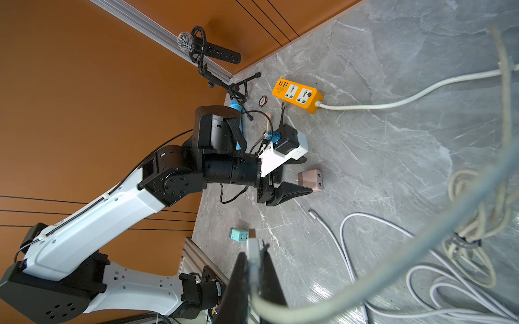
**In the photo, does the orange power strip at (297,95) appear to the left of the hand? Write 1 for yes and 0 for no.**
0

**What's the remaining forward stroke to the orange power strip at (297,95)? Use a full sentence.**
For the fingertips to be even with the orange power strip at (297,95), the arm must advance 41.9 centimeters.

